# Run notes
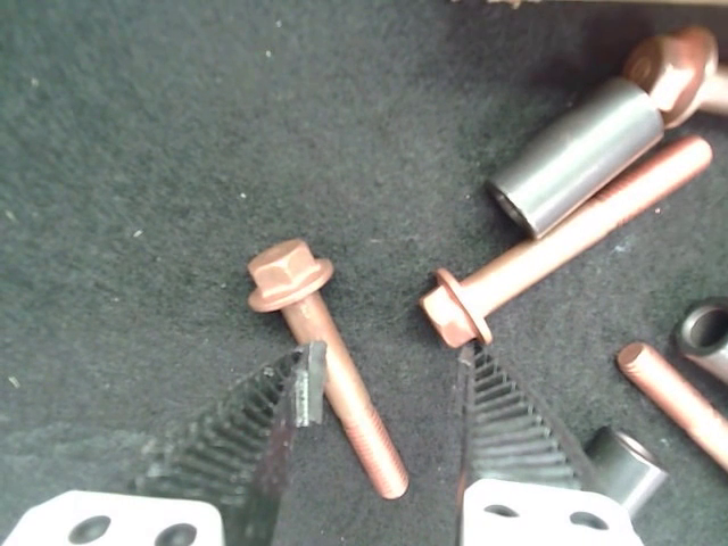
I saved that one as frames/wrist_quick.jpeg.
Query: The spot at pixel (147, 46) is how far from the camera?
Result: 106 millimeters.
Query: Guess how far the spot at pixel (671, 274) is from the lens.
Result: 124 millimeters.
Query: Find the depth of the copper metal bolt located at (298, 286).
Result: 113 millimeters.
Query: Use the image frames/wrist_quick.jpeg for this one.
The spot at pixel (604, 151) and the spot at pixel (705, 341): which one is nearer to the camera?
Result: The spot at pixel (604, 151).
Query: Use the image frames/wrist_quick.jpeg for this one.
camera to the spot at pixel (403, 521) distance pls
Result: 143 millimeters.
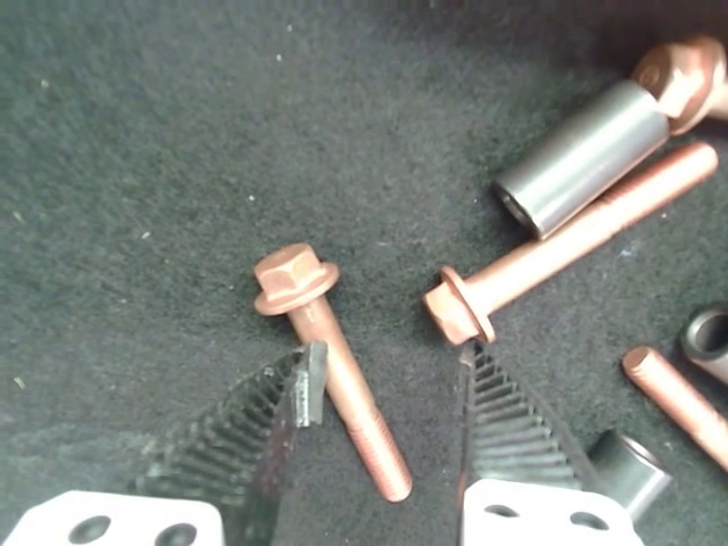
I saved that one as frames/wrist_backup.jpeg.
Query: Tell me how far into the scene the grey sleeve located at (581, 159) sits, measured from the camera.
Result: 101 millimeters.
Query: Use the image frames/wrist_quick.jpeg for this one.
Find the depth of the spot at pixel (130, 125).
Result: 111 millimeters.
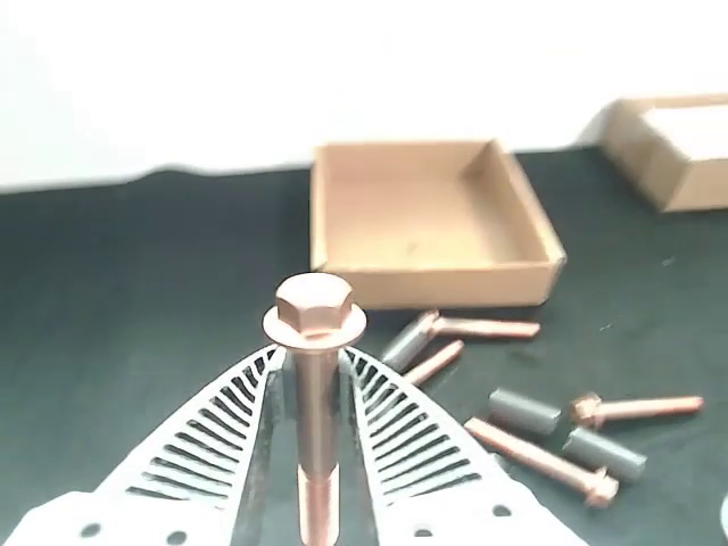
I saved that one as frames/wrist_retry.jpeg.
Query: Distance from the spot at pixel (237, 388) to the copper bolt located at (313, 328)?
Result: 20 millimeters.
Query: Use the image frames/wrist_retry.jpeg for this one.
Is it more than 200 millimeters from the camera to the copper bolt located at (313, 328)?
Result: Nope.
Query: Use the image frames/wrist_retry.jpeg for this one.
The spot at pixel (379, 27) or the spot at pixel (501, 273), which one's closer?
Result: The spot at pixel (501, 273).
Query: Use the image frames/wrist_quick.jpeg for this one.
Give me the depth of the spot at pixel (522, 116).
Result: 113 millimeters.
